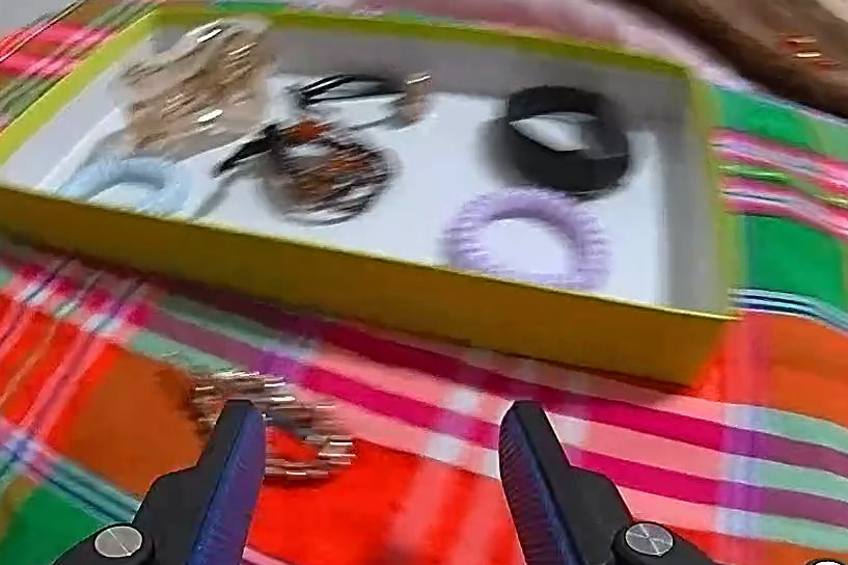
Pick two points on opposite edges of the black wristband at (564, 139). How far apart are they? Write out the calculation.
Real size: about 5.2 cm
Edges: (500, 124), (629, 154)
Size in pixels = sqrt((629 - 500)^2 + (154 - 124)^2) = 132 px
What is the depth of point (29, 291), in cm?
21.2
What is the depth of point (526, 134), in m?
0.235
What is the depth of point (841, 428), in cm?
15.5
